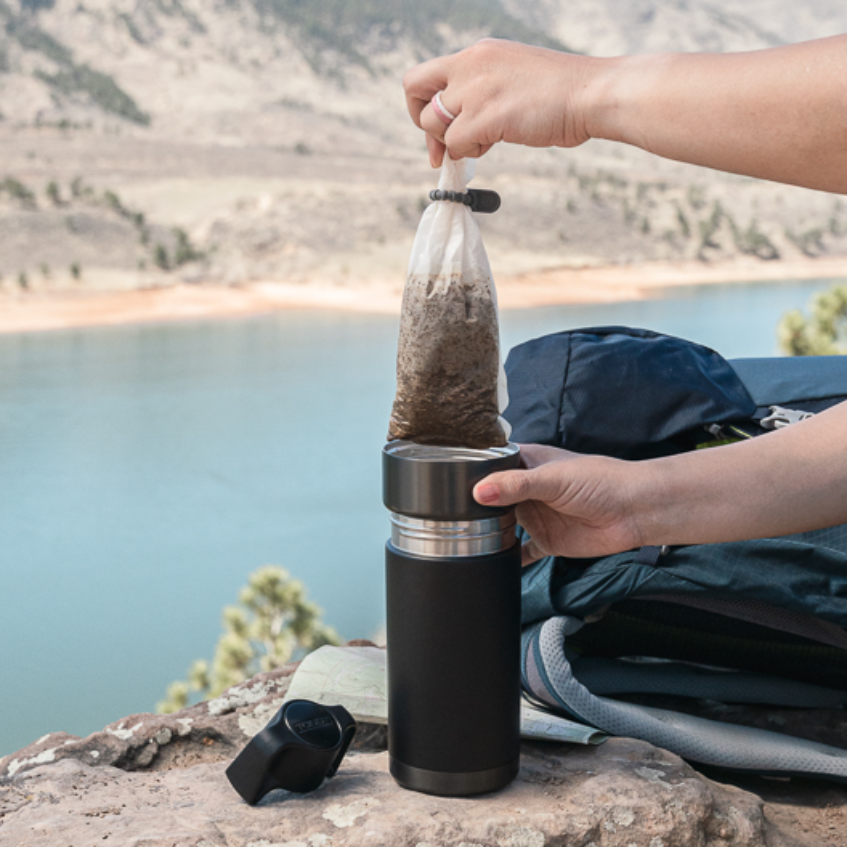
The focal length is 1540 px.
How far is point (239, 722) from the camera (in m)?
1.024
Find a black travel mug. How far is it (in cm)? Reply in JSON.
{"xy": [449, 621], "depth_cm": 82.2}
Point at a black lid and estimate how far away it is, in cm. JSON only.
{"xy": [294, 749], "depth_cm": 83.3}
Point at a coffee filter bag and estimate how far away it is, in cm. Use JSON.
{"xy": [449, 332], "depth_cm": 82.9}
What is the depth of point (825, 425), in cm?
85.9
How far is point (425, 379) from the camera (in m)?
0.841
